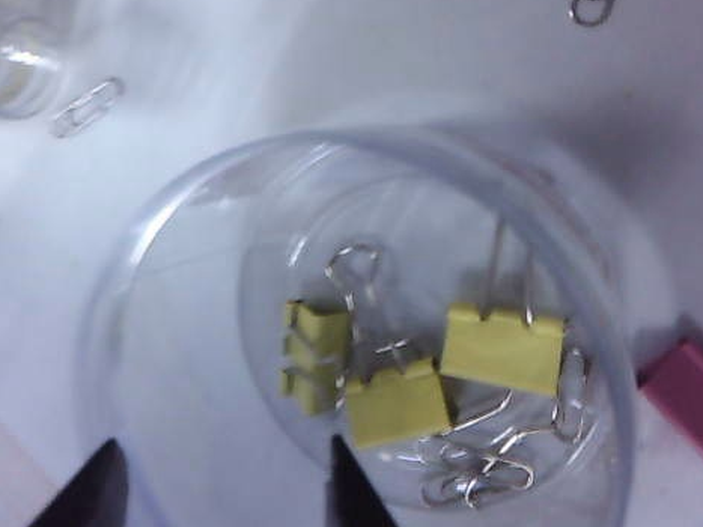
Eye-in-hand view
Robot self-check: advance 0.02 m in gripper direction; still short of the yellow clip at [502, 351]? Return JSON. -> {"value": true}
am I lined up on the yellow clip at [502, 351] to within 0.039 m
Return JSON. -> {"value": false}
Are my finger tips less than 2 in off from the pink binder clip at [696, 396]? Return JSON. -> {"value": false}
